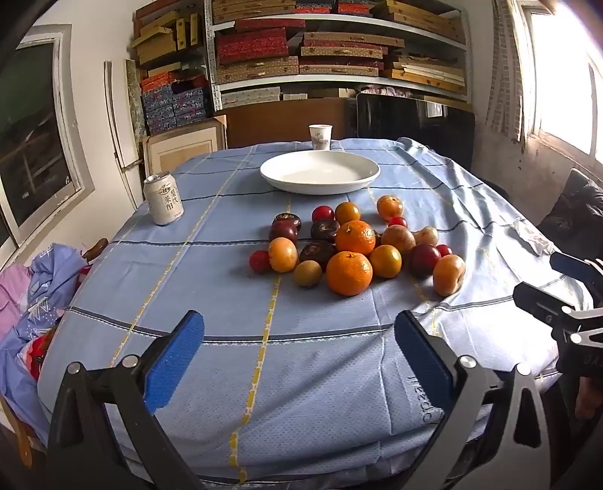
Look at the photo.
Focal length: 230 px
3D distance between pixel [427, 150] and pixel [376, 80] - 96 cm
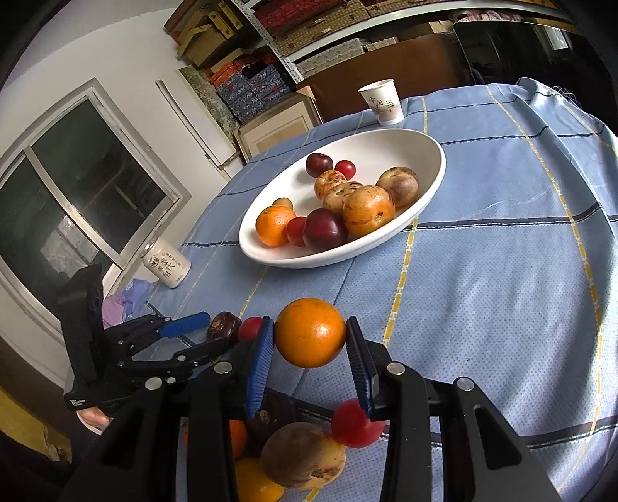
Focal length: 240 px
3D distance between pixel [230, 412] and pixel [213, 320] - 18 cm
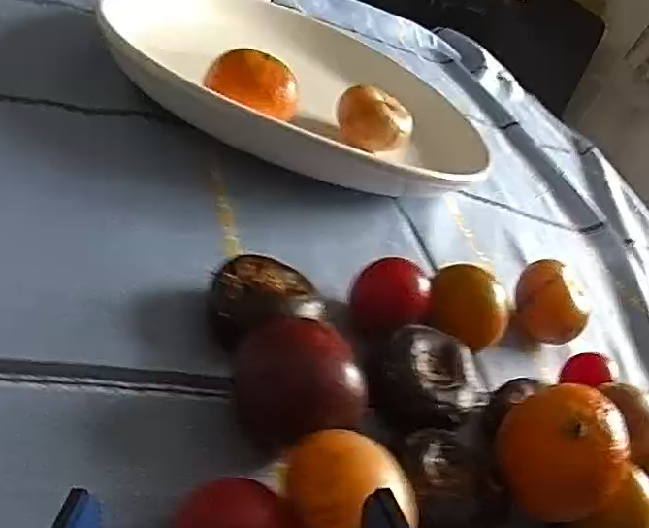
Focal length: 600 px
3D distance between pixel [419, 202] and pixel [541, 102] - 157 cm
